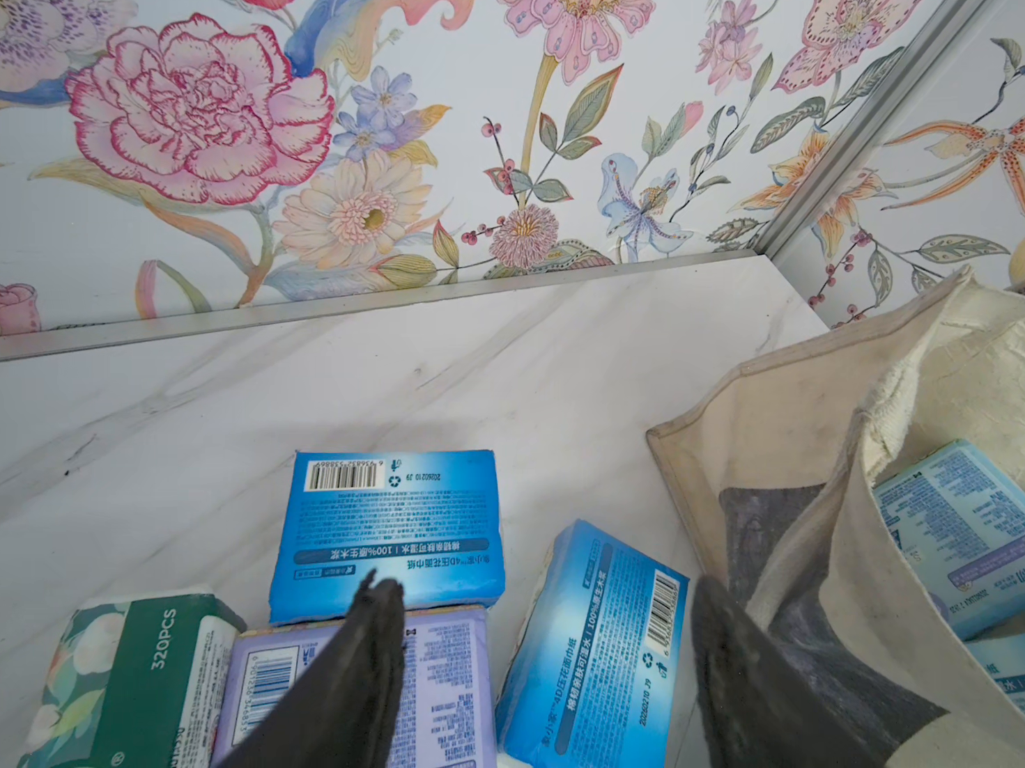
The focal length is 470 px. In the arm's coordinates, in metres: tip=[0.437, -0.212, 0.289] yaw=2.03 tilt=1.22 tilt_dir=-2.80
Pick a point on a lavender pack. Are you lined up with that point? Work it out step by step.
Lavender pack: at (449, 692)
Spot straight below the gripper: (426, 718)
Offset right in the image ≈ 0.012 m
Offset up in the image ≈ 0.012 m
Image right, in the arm's axes = (cos(yaw), sin(yaw)) = (cos(2.03), sin(2.03)) = (-0.443, 0.896)
Image up, in the arm's axes = (-sin(yaw), cos(yaw)) = (-0.896, -0.443)
Move = offset right × image right + offset up × image up = 0.012 × (-0.443, 0.896) + 0.012 × (-0.896, -0.443) = (-0.016, 0.005) m
Target = tip + move = (0.437, -0.212) + (-0.016, 0.005) = (0.421, -0.207) m
Length of the move = √((-0.016)² + 0.005²) = 0.017 m
Lined up (within 0.02 m)? 0.017 < 0.02, so yes
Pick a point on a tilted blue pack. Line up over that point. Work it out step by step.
Tilted blue pack: at (597, 641)
Spot straight below the gripper: (426, 718)
Offset right in the image ≈ 0.096 m
Offset up in the image ≈ 0.036 m
Image right, in the arm's axes = (cos(yaw), sin(yaw)) = (cos(2.03), sin(2.03)) = (-0.443, 0.896)
Image up, in the arm's axes = (-sin(yaw), cos(yaw)) = (-0.896, -0.443)
Move = offset right × image right + offset up × image up = 0.096 × (-0.443, 0.896) + 0.036 × (-0.896, -0.443) = (-0.075, 0.070) m
Target = tip + move = (0.437, -0.212) + (-0.075, 0.070) = (0.362, -0.142) m
Length of the move = √((-0.075)² + 0.070²) = 0.103 m
Lined up already (within 0.02 m)? 0.103 ≥ 0.02, so no
